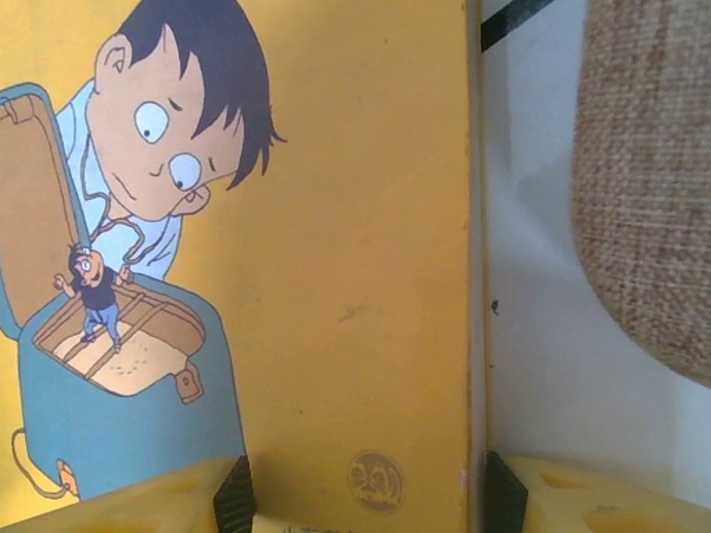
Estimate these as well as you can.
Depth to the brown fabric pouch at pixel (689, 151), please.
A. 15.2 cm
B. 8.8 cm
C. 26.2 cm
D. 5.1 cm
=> D.
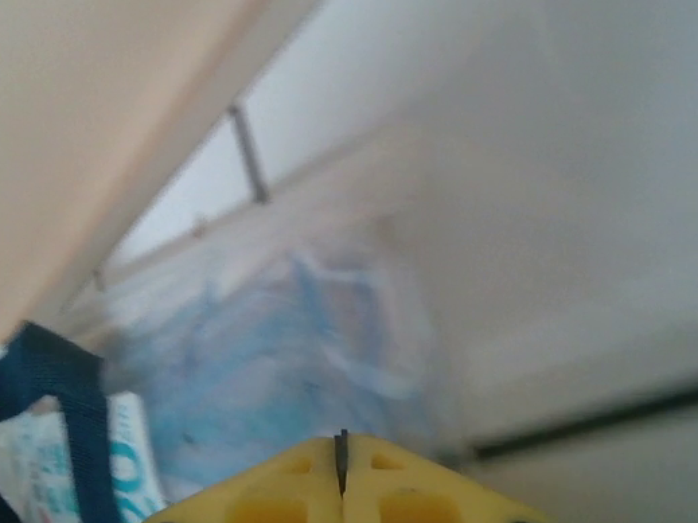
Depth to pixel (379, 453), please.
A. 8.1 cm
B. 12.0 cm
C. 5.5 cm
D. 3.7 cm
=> A.
